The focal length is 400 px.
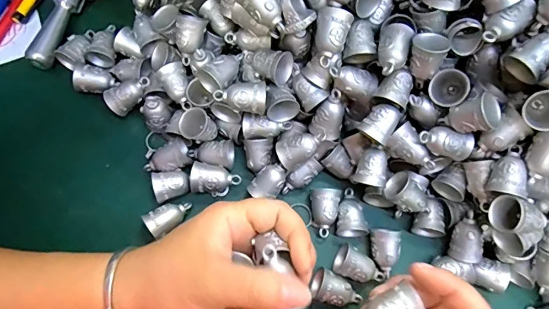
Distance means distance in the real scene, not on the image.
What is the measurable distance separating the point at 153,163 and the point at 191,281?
5.45 inches

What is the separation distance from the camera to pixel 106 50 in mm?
345

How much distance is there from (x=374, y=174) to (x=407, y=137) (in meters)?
0.035

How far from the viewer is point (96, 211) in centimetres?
32.2

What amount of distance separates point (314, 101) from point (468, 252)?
0.521 feet

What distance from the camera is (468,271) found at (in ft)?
0.972

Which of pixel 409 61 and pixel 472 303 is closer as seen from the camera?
pixel 472 303

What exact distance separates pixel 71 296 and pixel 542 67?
1.015 ft

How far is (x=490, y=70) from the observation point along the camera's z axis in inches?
11.05

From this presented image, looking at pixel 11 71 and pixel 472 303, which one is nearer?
pixel 472 303

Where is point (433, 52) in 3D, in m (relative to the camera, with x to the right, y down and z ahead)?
(0.105, -0.067, 0.264)

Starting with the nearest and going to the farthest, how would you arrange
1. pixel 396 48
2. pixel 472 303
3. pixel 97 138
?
pixel 472 303 → pixel 396 48 → pixel 97 138

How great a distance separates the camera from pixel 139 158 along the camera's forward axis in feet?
1.082

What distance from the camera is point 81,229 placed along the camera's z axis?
0.319 meters

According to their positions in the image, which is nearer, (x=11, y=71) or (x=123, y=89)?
(x=123, y=89)

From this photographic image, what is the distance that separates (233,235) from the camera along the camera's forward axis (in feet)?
0.789

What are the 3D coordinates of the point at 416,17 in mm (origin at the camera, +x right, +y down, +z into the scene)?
(98, -94, 276)

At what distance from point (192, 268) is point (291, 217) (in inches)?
2.54

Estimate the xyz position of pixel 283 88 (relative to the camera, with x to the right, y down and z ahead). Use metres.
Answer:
(0.006, -0.049, 0.301)

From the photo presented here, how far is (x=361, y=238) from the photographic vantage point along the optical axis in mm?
324

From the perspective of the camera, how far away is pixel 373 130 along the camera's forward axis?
282 millimetres

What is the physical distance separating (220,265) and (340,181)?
152 millimetres

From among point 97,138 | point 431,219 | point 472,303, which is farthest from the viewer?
point 97,138
